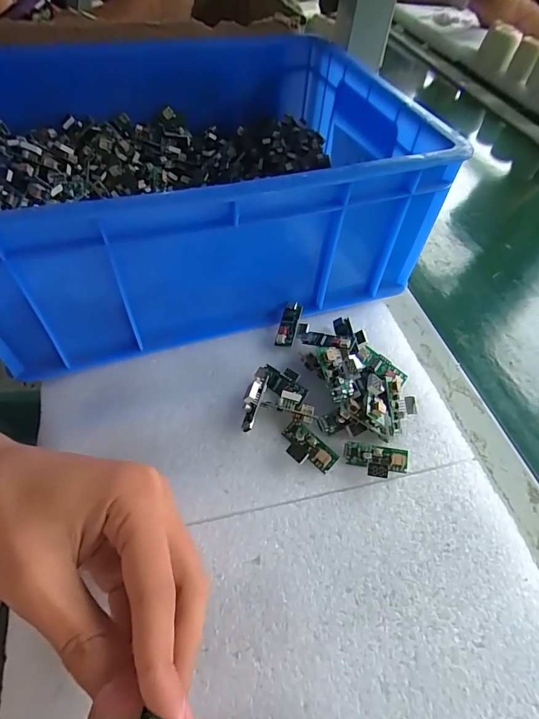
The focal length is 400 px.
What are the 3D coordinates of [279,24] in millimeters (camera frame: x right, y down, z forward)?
(10, -327, 389)

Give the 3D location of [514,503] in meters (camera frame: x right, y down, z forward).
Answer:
(0.172, 0.101, 0.280)

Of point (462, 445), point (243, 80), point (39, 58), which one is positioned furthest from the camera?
point (243, 80)

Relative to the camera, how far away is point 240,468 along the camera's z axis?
0.246 m

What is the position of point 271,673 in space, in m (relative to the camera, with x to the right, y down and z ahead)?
(0.001, 0.147, 0.186)

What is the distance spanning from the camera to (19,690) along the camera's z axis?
178 millimetres

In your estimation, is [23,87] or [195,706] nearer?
[195,706]

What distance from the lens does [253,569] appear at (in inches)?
8.33

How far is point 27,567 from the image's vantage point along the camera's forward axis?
0.148 meters

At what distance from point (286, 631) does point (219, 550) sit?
0.166 ft

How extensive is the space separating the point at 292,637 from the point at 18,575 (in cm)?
12.8

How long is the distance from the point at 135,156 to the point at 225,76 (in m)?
0.122

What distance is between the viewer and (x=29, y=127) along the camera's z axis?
1.175 ft

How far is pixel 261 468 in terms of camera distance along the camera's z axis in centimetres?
24.7

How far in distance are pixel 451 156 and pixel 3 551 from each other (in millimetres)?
314

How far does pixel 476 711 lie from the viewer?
182 mm

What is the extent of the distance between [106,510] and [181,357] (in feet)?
0.493

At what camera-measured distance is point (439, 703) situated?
0.182 metres

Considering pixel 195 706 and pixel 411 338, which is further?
pixel 411 338

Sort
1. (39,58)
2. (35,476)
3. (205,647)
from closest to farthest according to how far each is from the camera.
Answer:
(35,476) → (205,647) → (39,58)

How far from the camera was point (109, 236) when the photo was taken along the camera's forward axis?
0.713 feet

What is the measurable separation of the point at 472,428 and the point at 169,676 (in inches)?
10.56
